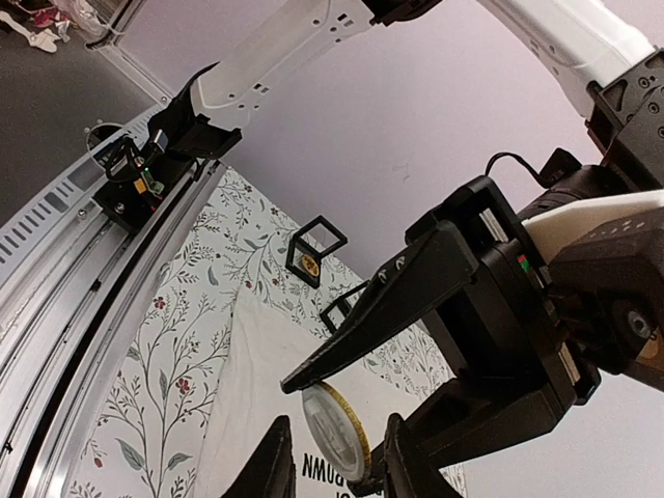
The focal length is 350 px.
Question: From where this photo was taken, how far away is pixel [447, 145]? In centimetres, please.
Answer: 60.7 cm

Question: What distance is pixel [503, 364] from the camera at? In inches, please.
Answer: 4.7 in

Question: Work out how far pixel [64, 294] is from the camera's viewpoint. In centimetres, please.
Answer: 26.2 cm

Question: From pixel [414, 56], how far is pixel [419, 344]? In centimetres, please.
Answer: 61.2 cm

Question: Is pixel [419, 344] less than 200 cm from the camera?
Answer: yes

